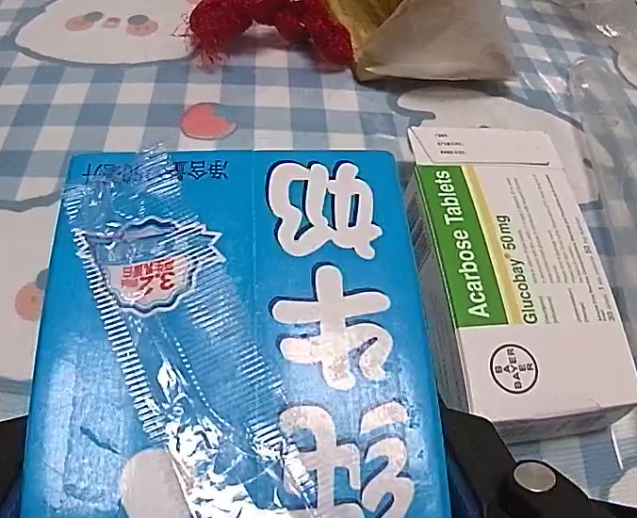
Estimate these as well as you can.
**Question:** Which is the more distant of the spot at (425, 170) and the spot at (300, 219)?
Options: the spot at (300, 219) | the spot at (425, 170)
**Answer:** the spot at (425, 170)

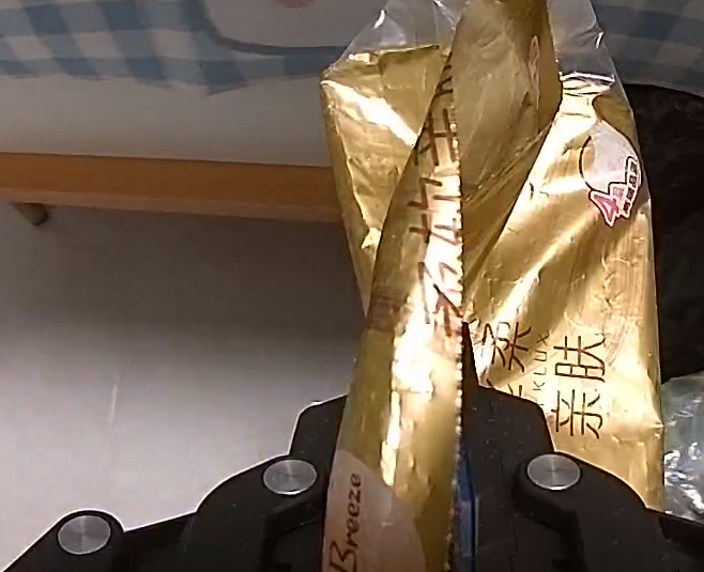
**Question:** Which is the more distant of the spot at (90, 370) and the spot at (284, 40)?
Options: the spot at (90, 370) | the spot at (284, 40)
**Answer:** the spot at (90, 370)

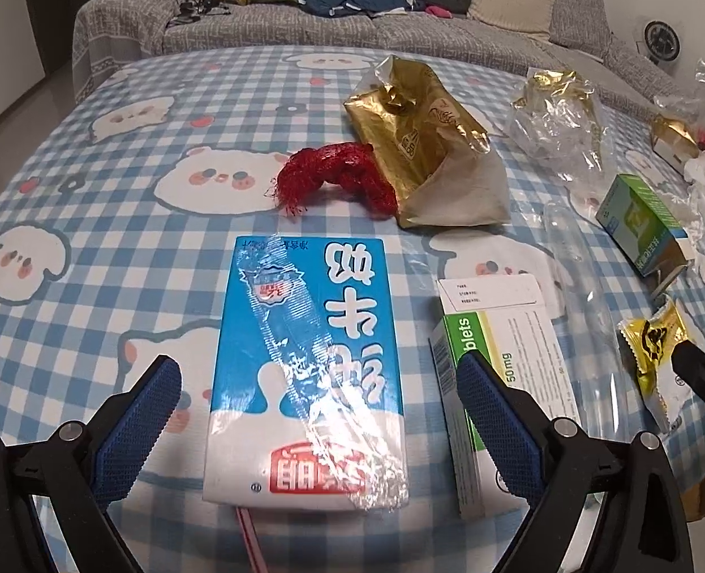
**Question:** Which is the more distant of the spot at (469, 152) and the spot at (38, 127)?
Options: the spot at (469, 152) | the spot at (38, 127)
**Answer:** the spot at (38, 127)

